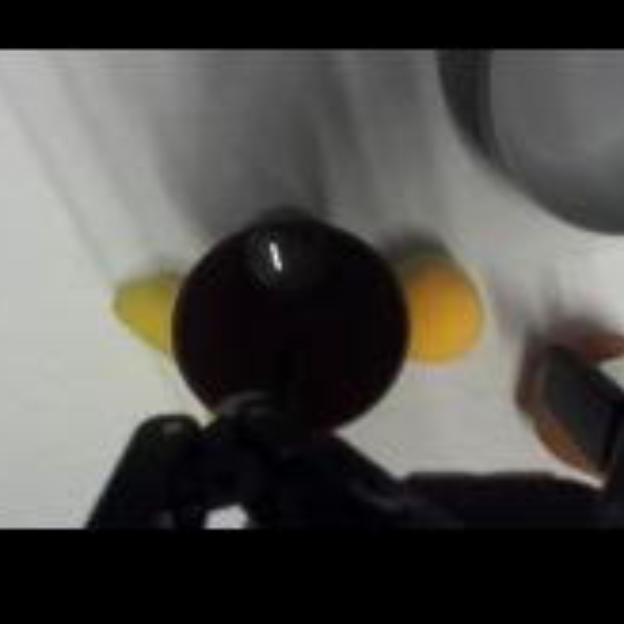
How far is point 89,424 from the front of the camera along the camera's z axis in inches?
13.54

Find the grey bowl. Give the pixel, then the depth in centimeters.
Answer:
(622,131), 27.1 centimeters

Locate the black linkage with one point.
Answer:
(279, 462)

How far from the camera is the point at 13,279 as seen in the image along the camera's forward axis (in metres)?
0.303

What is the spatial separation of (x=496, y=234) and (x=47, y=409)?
0.333 m

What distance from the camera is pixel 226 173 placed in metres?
0.282

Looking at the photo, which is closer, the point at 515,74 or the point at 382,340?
the point at 382,340

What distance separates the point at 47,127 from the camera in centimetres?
27.1

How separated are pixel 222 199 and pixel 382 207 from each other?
3.96 inches

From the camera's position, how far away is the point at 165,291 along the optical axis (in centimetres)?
28.3

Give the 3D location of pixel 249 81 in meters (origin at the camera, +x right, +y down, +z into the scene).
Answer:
(-0.036, -0.133, 0.264)

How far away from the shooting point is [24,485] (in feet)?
1.184

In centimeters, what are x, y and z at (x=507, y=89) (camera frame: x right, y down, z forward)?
(11.7, -13.3, 26.2)

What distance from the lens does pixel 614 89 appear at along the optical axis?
0.264 meters

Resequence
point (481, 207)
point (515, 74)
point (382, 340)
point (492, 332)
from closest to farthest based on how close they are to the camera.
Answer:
point (382, 340), point (515, 74), point (481, 207), point (492, 332)

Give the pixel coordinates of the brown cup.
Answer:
(287, 321)

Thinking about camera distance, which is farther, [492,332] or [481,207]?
[492,332]

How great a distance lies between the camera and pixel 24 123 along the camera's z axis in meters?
0.270

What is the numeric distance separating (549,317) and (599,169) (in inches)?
4.22

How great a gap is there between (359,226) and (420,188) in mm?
46
